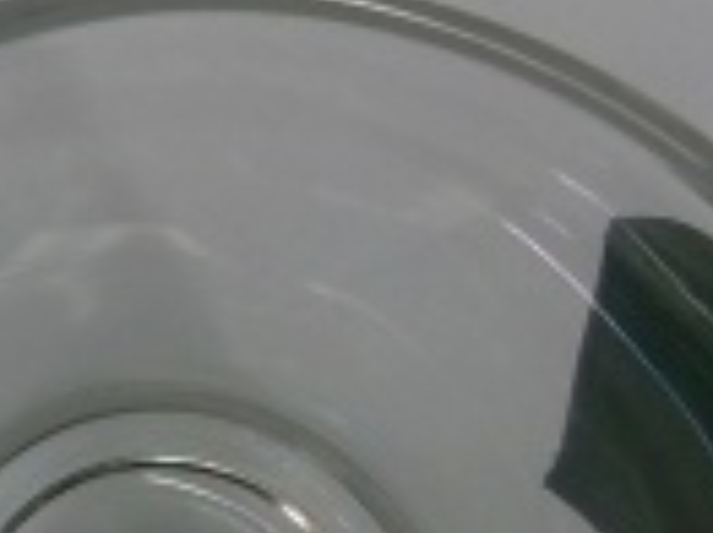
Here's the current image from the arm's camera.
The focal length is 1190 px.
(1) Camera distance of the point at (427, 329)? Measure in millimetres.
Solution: 131 millimetres.
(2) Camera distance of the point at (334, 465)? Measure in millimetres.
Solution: 128 millimetres.
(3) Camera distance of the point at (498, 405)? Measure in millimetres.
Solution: 127 millimetres.
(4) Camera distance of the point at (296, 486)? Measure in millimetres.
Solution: 126 millimetres.
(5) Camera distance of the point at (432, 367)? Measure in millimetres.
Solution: 129 millimetres.
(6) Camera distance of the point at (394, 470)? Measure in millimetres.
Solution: 127 millimetres.
